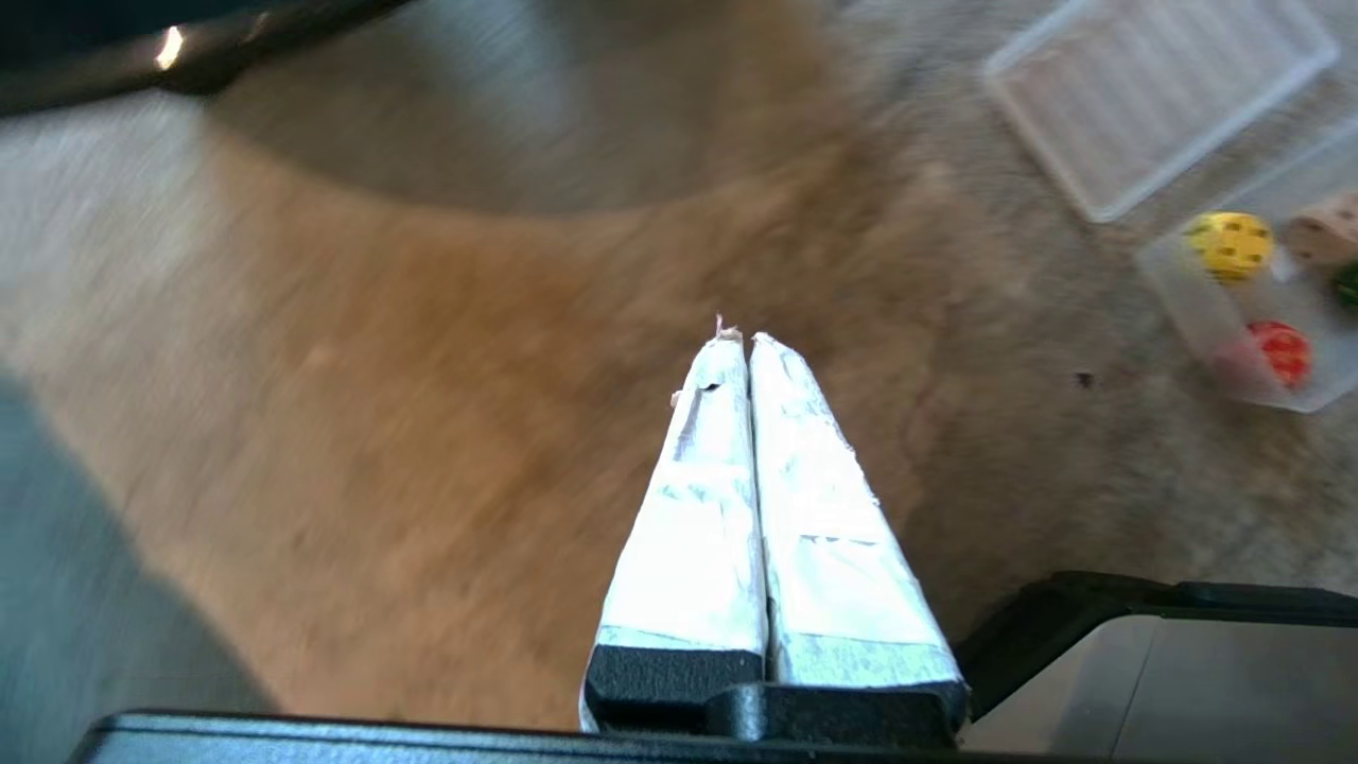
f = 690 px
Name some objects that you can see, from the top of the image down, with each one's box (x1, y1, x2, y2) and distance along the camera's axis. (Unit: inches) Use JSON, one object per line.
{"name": "clear plastic container", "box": [982, 0, 1338, 222], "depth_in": 25.0}
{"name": "clear plastic container", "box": [1135, 120, 1358, 413], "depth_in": 22.6}
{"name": "yellow die", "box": [1185, 211, 1273, 283], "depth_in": 22.7}
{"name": "red die", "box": [1248, 320, 1311, 388], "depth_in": 22.6}

